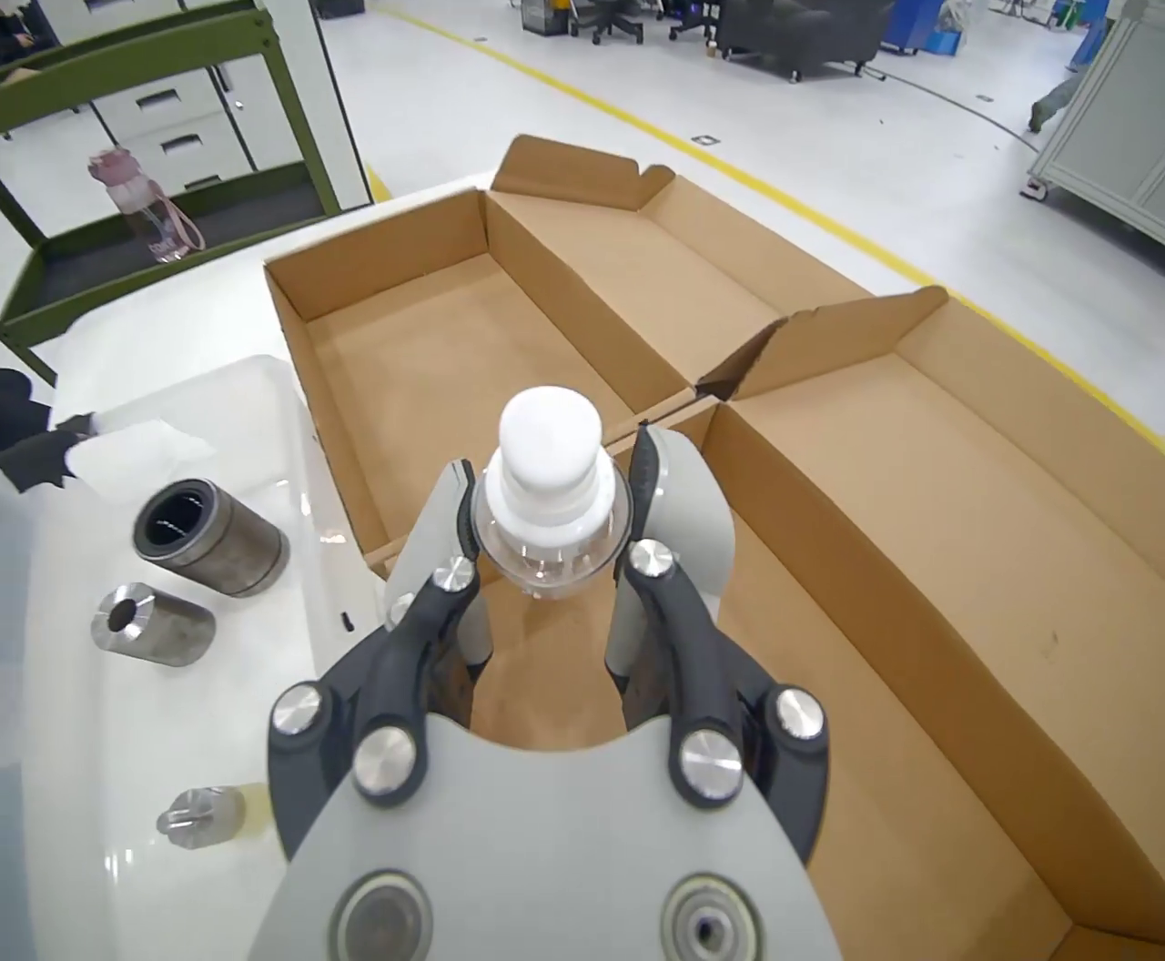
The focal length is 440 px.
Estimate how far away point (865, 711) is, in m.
0.220
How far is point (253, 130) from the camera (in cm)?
141.0
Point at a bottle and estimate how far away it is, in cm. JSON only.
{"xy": [167, 231], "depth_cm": 81.2}
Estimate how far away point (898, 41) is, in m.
2.715
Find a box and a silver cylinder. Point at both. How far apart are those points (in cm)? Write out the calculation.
Box: pixel (592, 275), depth: about 33.1 cm
Silver cylinder: pixel (244, 545), depth: about 25.0 cm
Difference across the image: about 28.4 cm
Depth difference = 33.1 - 25.0 = 8.1 cm
Straight-line distance = sqrt(difference across the image^2 + depth difference^2) = sqrt(28.4^2 + 8.1^2) = 29.5 cm
